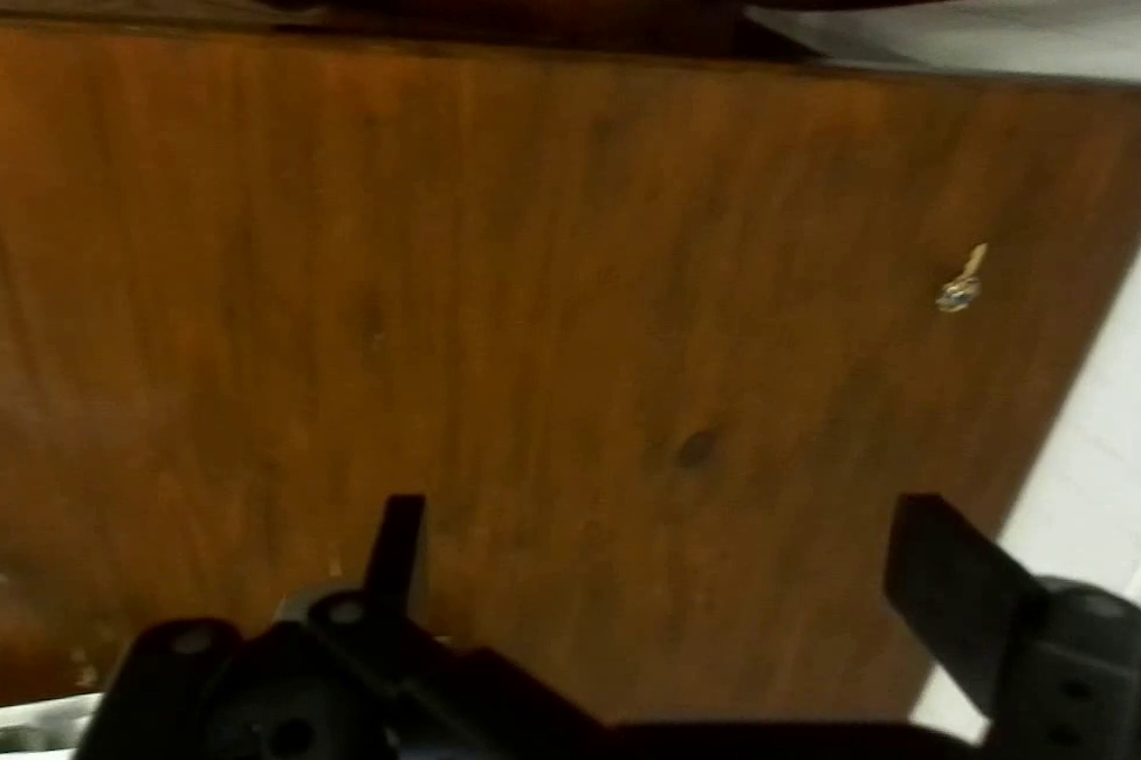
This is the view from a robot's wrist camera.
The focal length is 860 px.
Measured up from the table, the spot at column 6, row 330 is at 0.0 inches.
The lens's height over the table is 20.3 inches.
